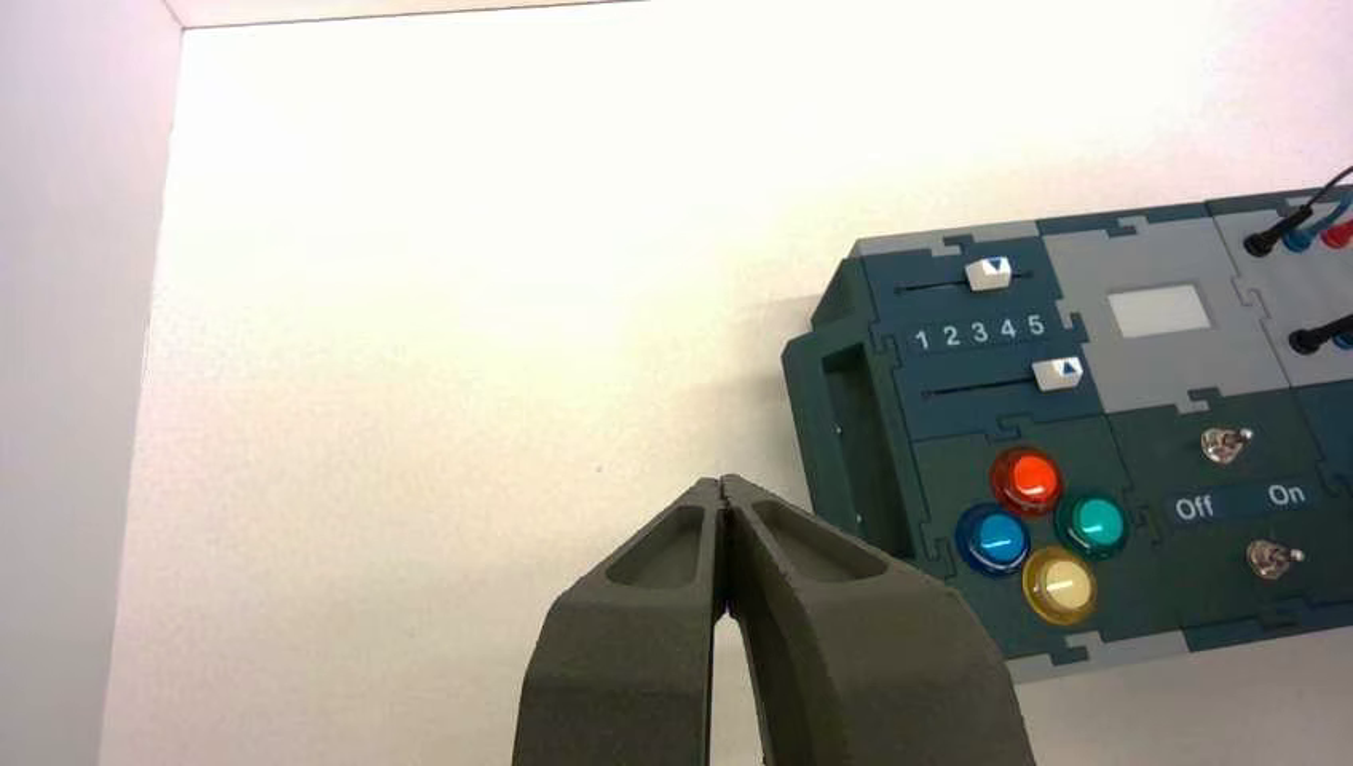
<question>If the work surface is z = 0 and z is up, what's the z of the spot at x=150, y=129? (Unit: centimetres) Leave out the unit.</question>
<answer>1.9</answer>
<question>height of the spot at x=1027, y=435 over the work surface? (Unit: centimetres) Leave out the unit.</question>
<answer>8.7</answer>
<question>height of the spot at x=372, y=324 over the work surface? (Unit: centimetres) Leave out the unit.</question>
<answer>0.0</answer>
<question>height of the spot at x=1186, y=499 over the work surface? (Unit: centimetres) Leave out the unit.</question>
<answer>8.6</answer>
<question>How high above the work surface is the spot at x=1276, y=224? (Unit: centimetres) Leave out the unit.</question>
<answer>9.5</answer>
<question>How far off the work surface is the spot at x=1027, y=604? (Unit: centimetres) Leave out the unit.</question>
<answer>8.7</answer>
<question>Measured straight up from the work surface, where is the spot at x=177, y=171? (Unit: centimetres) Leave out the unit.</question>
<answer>0.0</answer>
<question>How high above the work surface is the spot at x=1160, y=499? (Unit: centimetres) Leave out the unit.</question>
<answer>8.6</answer>
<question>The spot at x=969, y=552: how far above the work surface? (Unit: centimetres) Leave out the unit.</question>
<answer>9.2</answer>
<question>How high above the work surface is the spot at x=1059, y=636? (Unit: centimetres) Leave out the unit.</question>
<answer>8.6</answer>
